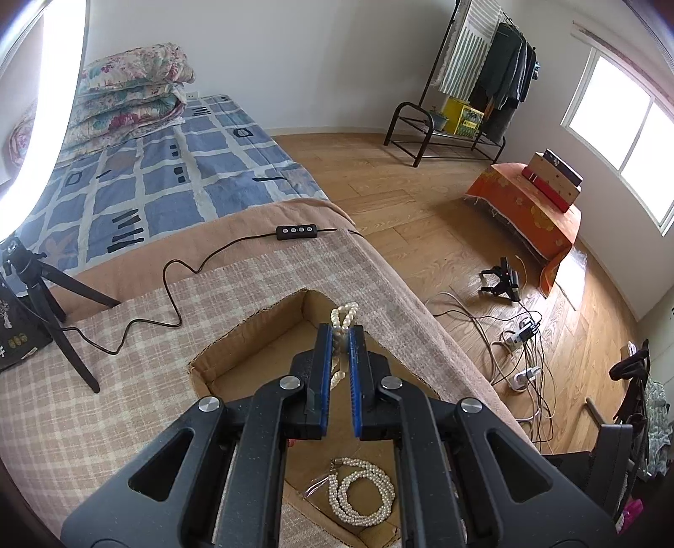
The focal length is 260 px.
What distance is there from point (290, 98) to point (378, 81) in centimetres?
66.7

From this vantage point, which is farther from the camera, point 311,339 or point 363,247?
point 363,247

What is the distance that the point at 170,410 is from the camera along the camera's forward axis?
21.0 cm

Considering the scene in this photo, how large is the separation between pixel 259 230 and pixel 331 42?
1.426m

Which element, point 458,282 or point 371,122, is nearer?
point 458,282

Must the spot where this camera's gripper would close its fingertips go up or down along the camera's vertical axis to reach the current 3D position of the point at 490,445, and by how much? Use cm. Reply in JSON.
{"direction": "down", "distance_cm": 1.6}

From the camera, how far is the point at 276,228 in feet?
1.368

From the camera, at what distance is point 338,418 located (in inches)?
9.95

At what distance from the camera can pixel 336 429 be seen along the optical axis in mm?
244

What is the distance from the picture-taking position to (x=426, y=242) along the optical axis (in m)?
1.052

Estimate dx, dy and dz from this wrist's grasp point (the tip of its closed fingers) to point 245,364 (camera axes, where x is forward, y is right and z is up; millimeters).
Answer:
(138, -107, -78)

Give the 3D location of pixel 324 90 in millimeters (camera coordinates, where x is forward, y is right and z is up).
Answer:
(1366, -87, 1108)

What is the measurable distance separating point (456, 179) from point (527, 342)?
4.093 ft

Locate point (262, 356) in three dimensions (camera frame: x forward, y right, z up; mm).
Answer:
(281, -89, -105)

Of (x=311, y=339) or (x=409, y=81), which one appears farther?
(x=409, y=81)

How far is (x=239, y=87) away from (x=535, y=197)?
5.775ft

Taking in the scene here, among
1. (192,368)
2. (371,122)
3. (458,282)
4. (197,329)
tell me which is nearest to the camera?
(192,368)

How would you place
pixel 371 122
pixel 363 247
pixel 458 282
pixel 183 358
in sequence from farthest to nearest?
pixel 371 122, pixel 458 282, pixel 363 247, pixel 183 358

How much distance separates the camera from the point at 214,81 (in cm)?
97.2

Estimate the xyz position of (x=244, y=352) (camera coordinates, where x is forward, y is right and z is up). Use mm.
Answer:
(264, -105, -95)

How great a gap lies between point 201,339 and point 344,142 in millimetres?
1583

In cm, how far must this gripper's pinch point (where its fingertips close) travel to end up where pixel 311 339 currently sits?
19.0

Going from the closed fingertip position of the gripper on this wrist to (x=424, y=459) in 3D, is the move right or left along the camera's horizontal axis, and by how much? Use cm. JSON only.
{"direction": "right", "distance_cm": 2.1}

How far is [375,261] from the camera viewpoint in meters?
0.429

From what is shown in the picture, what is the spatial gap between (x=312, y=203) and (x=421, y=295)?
532 mm

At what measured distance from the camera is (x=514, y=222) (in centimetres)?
121.5

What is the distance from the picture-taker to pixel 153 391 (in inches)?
8.52
